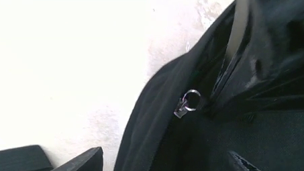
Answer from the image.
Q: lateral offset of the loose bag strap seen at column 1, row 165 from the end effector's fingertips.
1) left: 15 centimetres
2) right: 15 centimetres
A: 1
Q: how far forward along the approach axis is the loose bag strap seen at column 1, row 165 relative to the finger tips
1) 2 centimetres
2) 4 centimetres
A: 2
